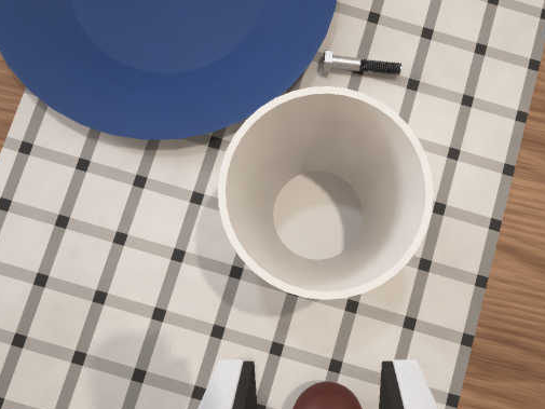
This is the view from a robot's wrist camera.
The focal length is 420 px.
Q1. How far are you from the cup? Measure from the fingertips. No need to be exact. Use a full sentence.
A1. Measured at the fingertips, my distance to the cup is 176mm.

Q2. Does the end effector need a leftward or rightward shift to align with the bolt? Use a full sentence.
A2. Relative to the gripper, the bolt is on the right.

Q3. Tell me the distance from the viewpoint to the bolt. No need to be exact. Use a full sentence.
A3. Seen from the camera, the bolt lies at a depth of 264mm.

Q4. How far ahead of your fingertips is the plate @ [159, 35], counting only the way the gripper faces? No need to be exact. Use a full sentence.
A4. The gripper's remaining advance to be level with the plate is 218mm.

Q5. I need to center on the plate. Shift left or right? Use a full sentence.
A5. Compared with the jaws, the plate is off to the left.

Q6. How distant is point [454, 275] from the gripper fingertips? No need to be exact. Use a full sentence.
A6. Measured at the fingertips, my distance to point [454, 275] is 188mm.

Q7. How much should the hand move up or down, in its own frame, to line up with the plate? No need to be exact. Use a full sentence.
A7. In the gripper's frame, the plate sits relative to its pointing line, up or down, at 83mm up.

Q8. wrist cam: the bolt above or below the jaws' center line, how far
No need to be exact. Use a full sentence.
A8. In the end effector frame, the vertical misalignment between the approach axis and the bolt is 66mm up.

